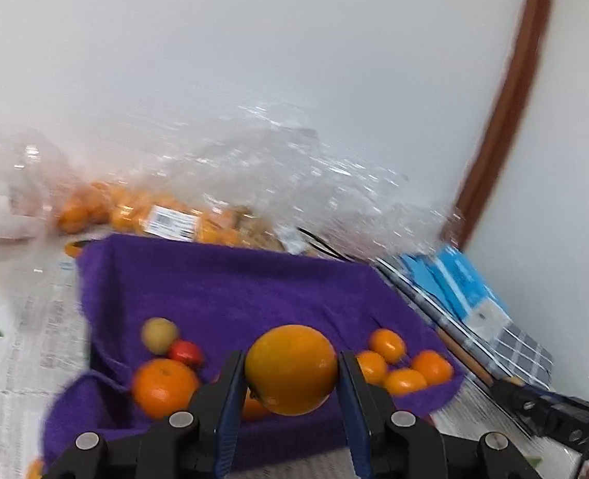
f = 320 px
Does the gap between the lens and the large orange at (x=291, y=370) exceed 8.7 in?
No

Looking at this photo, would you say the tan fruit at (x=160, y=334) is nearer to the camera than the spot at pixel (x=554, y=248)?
Yes

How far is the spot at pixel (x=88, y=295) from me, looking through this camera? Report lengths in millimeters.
Approximately 192 mm

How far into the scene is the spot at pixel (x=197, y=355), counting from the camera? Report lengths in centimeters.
Approximately 20.2 cm

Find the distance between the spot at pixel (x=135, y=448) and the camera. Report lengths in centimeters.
Approximately 6.2 cm

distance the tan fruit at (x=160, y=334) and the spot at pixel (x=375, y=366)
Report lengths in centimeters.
Approximately 17.7 cm

